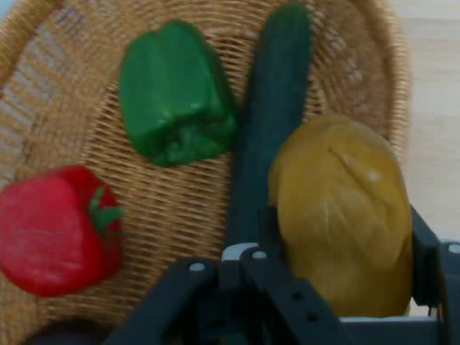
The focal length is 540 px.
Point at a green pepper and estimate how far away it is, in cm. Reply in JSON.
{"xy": [179, 108], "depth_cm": 31.2}
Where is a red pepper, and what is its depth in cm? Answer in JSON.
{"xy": [54, 220], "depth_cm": 29.9}
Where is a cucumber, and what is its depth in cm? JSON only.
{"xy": [275, 101], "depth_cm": 32.4}
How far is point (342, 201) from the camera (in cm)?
16.0
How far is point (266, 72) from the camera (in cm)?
33.4
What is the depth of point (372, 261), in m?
0.158
